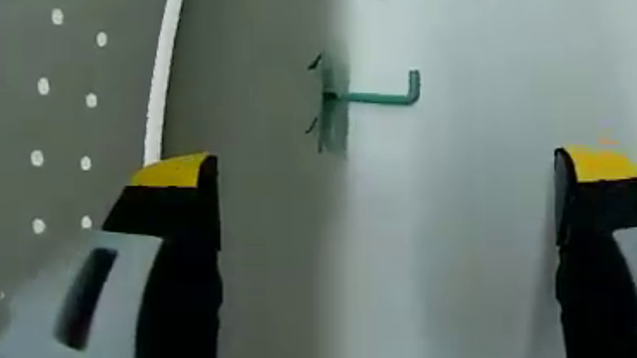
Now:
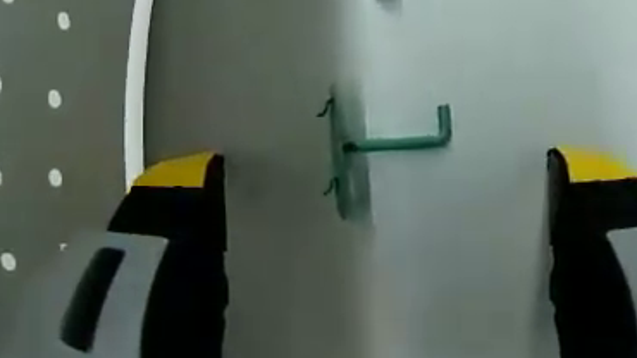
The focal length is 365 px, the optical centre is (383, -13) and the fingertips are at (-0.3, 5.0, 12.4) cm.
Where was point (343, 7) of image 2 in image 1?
out of view
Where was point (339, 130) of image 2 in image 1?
[325, 82]
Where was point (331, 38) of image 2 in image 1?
[326, 11]
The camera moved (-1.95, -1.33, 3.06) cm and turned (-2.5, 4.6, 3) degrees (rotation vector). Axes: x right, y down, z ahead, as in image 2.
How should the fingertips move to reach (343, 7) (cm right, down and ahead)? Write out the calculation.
Same point in image 1: out of view, so can't triangulate
Estimated depth ≈ 13.9 cm
Right of the camera = (x - centre x) · depth / focal length = (343 - 383) · 13.9 / 365 = -1.5 cm
Down from the camera = (y - centre y) · depth / focal length = (7 - (-13)) · 13.9 / 365 = 0.8 cm
From the fingertips = (right, down, depth) - fingertips = (-1.5, 0.8, 13.9) - (-0.3, 5.0, 12.4) = (-1.2, -4.2, 1.5) cm
Between the fingers? no
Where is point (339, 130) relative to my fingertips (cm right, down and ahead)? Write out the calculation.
Same point in image 1: (325, 82)
Lens distortion: small
Corrected for the turn = (325, 82) rotated by (2.5, -4.6, -3) degrees = (300, 70)
Shift in y = 70 - 130 = -60 px
Pixels from centre = 70 - (-13) = 83 px
Depth = (focal length · move down - pixels from centre · move ahead) / shift = (365 · (-1.33) - 83 · 3.06) / (-60) = (-485.45 - 253.98) / (-60) = -739.43 / (-60) = 12.3 cm
Right of the camera ≈ -1.6 cm
Down from the camera ≈ 5.1 cm
From the fingertips = (right, down, depth) - fingertips = (-1.6, 5.1, 12.3) - (-0.3, 5.0, 12.4) = (-1.3, 0.1, -0.1) cm
Between the fingers? yes
